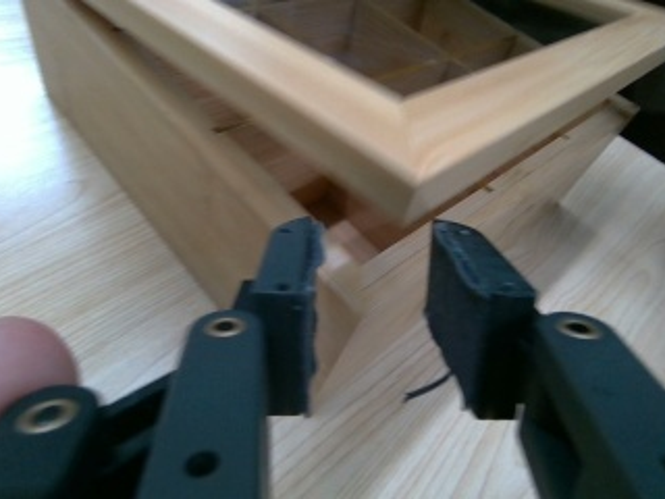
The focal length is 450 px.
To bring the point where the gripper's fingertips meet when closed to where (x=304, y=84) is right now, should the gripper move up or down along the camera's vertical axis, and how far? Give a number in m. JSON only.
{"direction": "up", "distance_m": 0.042}

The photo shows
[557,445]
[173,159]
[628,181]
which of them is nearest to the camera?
[557,445]

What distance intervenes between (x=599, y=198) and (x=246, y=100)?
304 millimetres

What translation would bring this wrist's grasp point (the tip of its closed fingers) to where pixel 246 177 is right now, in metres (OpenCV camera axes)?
(-0.034, -0.028, 0.017)

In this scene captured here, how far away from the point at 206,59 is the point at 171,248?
0.119 m

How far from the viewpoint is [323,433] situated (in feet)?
0.559

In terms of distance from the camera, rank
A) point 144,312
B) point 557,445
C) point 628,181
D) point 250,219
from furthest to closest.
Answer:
1. point 628,181
2. point 144,312
3. point 250,219
4. point 557,445

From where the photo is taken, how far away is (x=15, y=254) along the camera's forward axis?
18.5 cm

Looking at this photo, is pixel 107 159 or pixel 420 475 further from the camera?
pixel 107 159

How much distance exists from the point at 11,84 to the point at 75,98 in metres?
0.066

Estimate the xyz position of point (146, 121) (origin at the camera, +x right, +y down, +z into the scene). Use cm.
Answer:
(-6.9, -4.7, 16.6)

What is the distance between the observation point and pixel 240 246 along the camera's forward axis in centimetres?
14.6

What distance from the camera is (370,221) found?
0.763 ft

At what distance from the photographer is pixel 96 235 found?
201 millimetres

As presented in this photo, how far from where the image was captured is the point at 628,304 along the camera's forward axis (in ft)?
0.847

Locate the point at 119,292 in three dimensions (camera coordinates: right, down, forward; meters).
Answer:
(-0.089, 0.018, 0.187)

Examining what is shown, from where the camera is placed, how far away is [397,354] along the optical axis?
0.199 m

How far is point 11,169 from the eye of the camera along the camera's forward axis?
8.36 inches

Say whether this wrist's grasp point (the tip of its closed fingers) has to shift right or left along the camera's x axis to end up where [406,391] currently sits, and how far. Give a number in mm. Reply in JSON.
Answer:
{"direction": "right", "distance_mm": 22}

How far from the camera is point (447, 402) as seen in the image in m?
0.191

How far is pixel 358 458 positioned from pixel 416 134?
0.129m

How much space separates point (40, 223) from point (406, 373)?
0.174m

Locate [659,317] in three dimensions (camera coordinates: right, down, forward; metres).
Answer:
(0.188, 0.039, 0.258)

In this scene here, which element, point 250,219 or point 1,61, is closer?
point 250,219

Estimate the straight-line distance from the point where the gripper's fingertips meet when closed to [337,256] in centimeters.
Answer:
1.1

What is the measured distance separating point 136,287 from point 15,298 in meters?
0.044

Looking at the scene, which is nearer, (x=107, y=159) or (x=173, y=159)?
(x=173, y=159)
